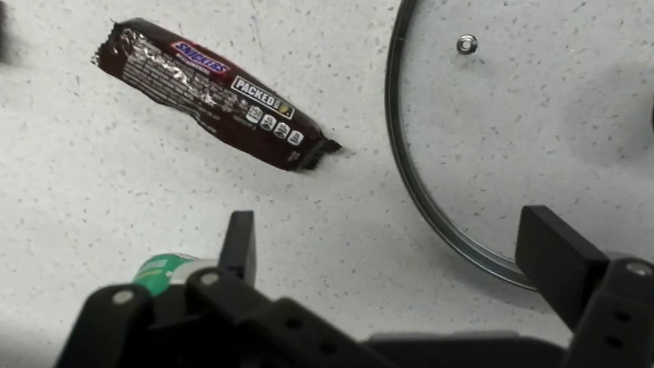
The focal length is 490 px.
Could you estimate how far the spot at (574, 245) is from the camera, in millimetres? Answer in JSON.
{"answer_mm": 133}
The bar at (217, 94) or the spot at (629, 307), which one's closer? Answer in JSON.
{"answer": "spot at (629, 307)"}
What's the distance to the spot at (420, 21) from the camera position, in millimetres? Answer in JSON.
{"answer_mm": 266}
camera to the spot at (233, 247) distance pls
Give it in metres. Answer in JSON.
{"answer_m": 0.131}
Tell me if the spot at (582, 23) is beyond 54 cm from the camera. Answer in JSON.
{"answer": false}
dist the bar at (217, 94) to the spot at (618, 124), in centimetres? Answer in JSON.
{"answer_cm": 22.6}
